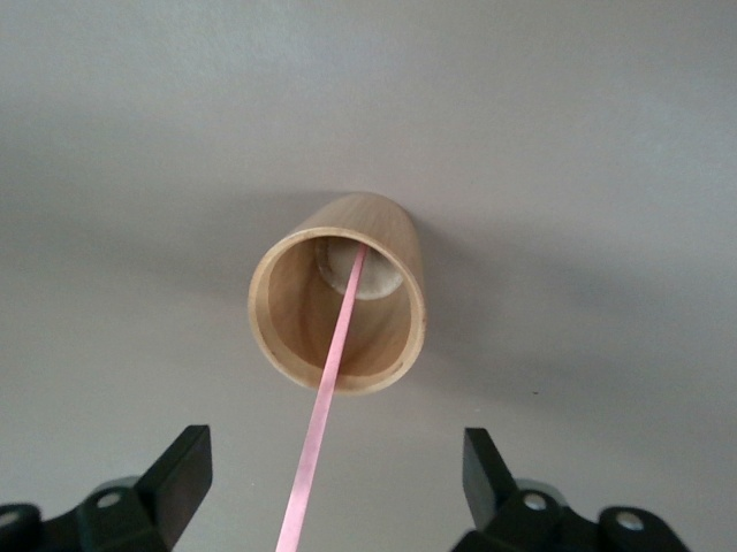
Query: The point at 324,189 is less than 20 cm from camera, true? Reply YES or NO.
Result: NO
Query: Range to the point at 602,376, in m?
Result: approximately 0.341 m
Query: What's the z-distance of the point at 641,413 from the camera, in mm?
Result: approximately 348 mm
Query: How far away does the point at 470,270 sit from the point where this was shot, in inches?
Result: approximately 12.7 in
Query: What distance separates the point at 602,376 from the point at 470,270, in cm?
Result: approximately 13.5 cm
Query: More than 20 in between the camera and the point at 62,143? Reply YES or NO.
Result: NO
